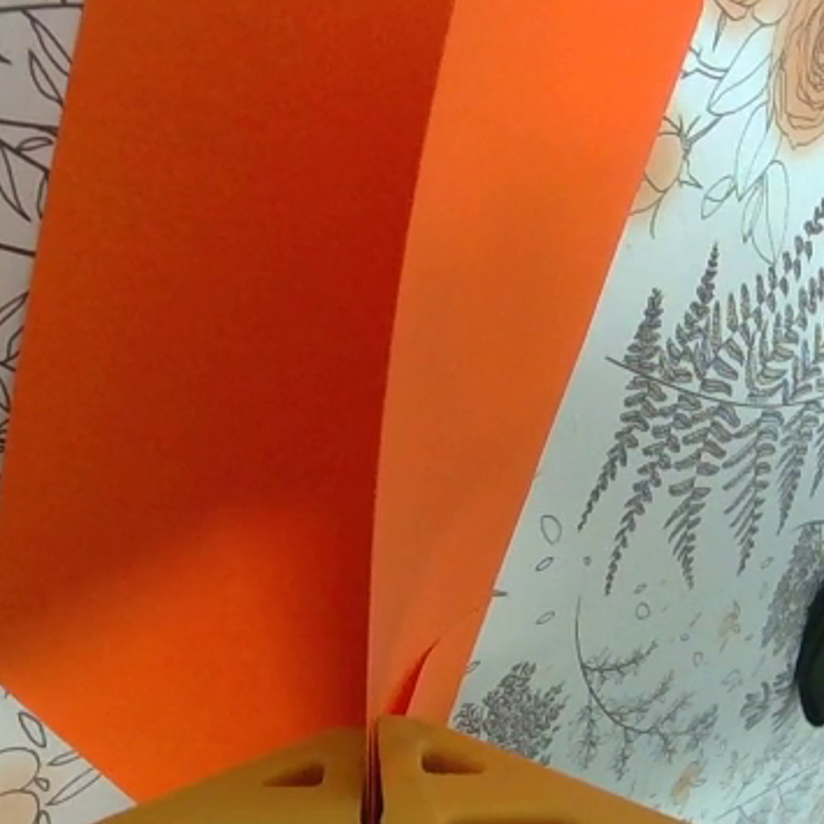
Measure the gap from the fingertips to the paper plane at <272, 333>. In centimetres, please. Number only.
4.5
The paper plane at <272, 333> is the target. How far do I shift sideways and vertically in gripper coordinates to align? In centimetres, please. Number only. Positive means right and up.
(-1.0, 4.2)
